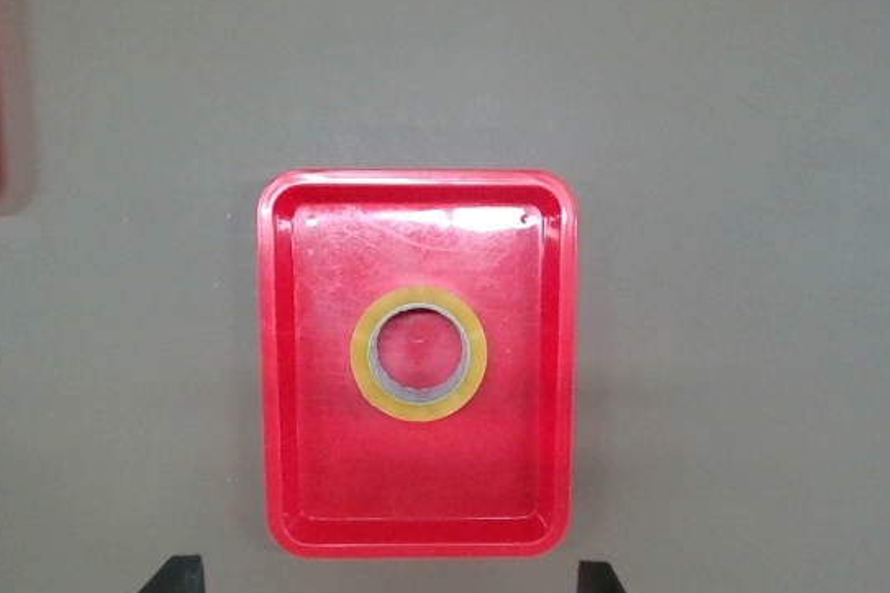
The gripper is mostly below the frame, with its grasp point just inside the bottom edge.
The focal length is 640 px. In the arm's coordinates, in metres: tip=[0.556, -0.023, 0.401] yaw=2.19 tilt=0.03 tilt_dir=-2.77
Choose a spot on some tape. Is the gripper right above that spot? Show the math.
Tape: at (399, 400)
Going straight down, the gripper lands at: (418, 374)
Gap right in the image ~ -0.015 m
Gap up in the image ~ -0.015 m
Image right, in the arm's axes = (cos(yaw), sin(yaw)) = (cos(2.19), sin(2.19)) = (-0.580, 0.814)
Image up, in the arm's axes = (-sin(yaw), cos(yaw)) = (-0.814, -0.580)
Move = gap right * image right + gap up * image up = -0.015 * (-0.580, 0.814) + (-0.015) * (-0.814, -0.580) = (0.021, -0.004) m
Target = tip + move = (0.556, -0.023) + (0.021, -0.004) = (0.577, -0.027) m
Distance to move = sqrt(0.021**2 + (-0.004)**2) = 0.021 m
Lined up (within 0.02 m)? 0.021 >= 0.02, so no
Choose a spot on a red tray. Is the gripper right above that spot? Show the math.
Red tray: at (418, 431)
Going straight down, the gripper lands at: (418, 374)
Gap right in the image ~ -0.001 m
Gap up in the image ~ -0.052 m
Image right, in the arm's axes = (cos(yaw), sin(yaw)) = (cos(2.19), sin(2.19)) = (-0.580, 0.814)
Image up, in the arm's axes = (-sin(yaw), cos(yaw)) = (-0.814, -0.580)
Move = gap right * image right + gap up * image up = -0.001 * (-0.580, 0.814) + (-0.052) * (-0.814, -0.580) = (0.043, 0.029) m
Target = tip + move = (0.556, -0.023) + (0.043, 0.029) = (0.599, 0.006) m
Distance to move = sqrt(0.043**2 + 0.029**2) = 0.052 m
Lined up (within 0.02 m)? 0.052 >= 0.02, so no
